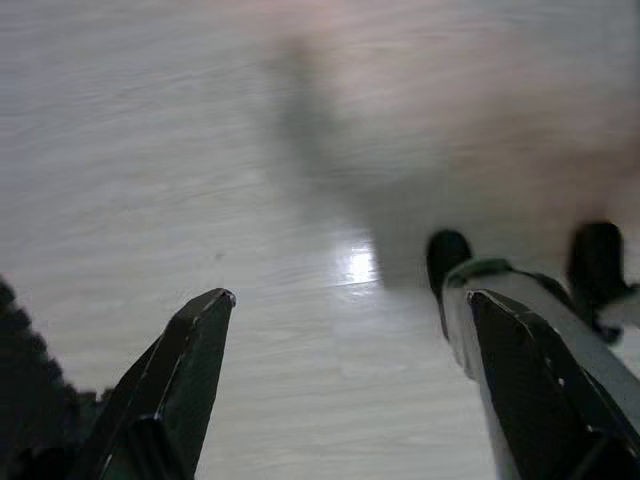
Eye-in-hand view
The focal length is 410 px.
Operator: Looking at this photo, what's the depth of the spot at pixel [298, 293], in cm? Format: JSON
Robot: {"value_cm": 62.4}
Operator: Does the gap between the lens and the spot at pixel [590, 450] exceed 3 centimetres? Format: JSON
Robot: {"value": true}
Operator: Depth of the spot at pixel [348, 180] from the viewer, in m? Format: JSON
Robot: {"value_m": 0.587}
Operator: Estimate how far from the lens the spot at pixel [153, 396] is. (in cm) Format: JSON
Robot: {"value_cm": 6.9}
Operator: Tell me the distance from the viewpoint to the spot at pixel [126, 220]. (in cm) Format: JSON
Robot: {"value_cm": 63.5}
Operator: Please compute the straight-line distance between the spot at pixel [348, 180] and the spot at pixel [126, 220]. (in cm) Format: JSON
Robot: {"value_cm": 34.8}
